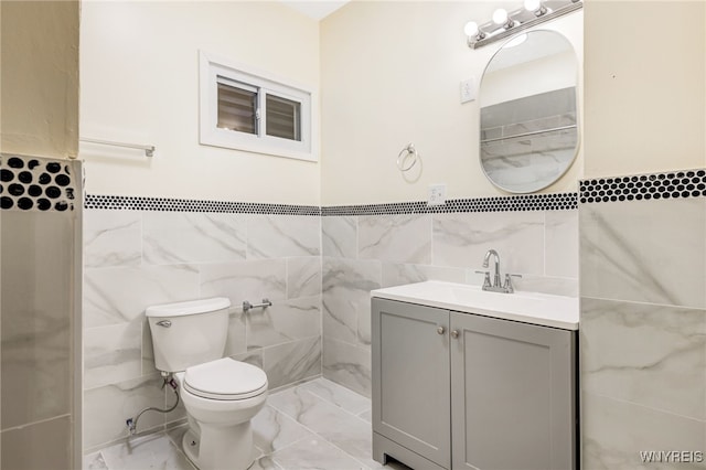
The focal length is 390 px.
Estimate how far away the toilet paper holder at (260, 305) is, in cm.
256.5
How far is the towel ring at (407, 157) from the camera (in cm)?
239.5
